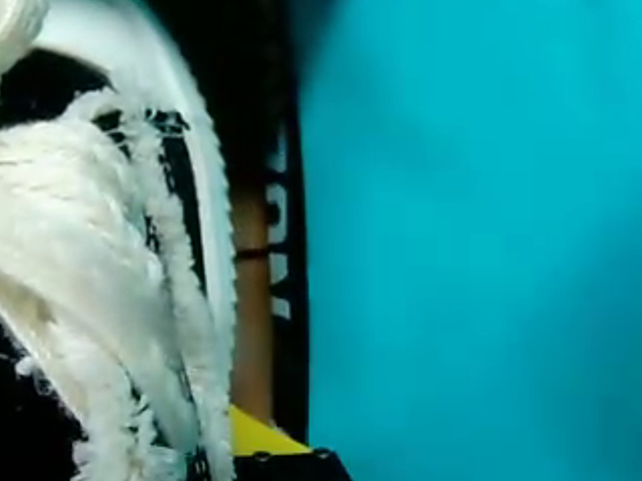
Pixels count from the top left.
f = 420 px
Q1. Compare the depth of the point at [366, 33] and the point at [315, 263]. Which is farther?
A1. the point at [315, 263]

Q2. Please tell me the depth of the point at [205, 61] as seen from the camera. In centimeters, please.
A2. 13.7 cm

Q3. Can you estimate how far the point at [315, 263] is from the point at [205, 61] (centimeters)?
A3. 8.0 cm

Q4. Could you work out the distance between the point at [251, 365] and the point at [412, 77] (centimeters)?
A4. 10.6 cm

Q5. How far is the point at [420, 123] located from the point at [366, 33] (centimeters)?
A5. 3.0 cm

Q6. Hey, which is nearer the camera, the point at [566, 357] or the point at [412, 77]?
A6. the point at [566, 357]

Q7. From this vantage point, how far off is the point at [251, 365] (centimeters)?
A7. 14.3 cm

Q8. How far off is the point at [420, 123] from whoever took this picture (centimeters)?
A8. 8.8 cm

